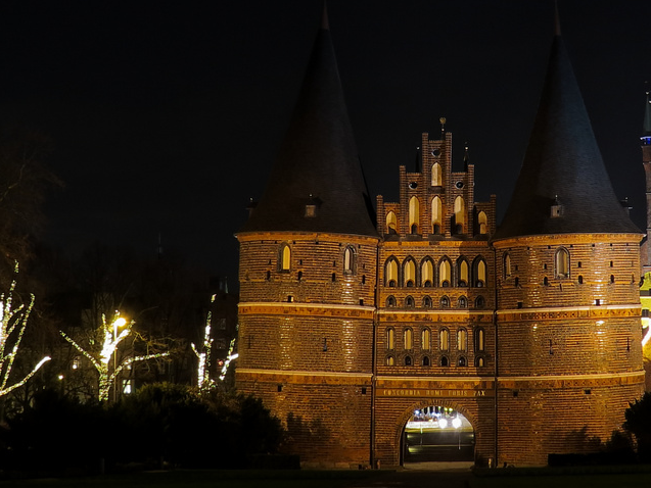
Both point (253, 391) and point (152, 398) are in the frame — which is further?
point (253, 391)

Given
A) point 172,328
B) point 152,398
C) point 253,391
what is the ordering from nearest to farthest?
point 152,398 < point 253,391 < point 172,328

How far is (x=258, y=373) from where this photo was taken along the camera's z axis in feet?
218

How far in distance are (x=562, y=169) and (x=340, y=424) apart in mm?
16501

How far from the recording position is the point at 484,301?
70544 mm

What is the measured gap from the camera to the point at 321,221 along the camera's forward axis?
6808 centimetres

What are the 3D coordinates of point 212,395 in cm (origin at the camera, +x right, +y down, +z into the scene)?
(-462, 624, 5889)

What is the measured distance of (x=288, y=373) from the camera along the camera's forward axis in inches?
2614

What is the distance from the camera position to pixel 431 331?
2783 inches

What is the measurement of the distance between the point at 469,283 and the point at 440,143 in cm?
744

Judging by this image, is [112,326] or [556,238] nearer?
[112,326]

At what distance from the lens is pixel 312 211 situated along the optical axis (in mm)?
68054

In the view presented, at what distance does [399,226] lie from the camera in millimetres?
71970

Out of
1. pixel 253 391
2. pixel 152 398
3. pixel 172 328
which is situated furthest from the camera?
pixel 172 328

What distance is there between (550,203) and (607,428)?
1125cm

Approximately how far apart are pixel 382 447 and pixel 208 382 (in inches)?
365

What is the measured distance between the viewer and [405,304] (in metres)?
71.1

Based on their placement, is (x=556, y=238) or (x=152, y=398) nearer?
(x=152, y=398)

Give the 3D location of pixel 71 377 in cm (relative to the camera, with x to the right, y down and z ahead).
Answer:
(-1214, 640, 6942)

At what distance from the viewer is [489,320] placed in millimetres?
70227

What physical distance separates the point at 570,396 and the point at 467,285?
26.4ft

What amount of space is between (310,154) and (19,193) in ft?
79.9

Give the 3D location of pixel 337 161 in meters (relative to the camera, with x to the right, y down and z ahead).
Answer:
(0.61, -4.03, 69.47)
